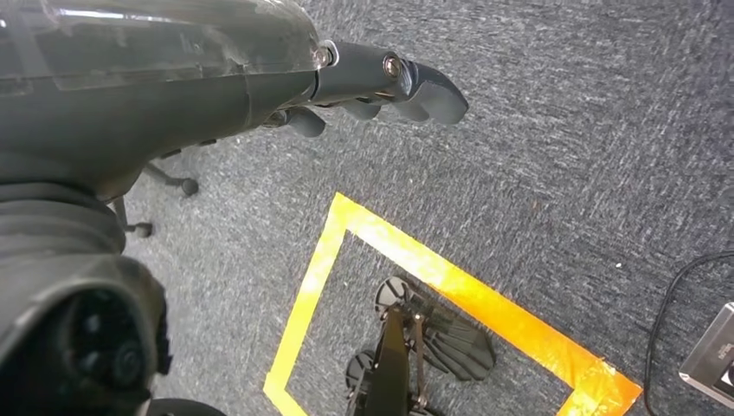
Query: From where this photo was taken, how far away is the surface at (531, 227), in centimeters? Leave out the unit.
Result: 61.1
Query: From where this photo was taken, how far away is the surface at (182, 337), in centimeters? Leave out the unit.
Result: 129.6
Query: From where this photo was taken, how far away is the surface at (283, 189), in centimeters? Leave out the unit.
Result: 96.4
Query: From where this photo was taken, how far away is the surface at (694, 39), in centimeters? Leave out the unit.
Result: 50.3
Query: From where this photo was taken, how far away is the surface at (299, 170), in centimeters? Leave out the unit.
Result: 92.3
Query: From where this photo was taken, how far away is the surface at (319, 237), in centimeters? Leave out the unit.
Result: 89.4
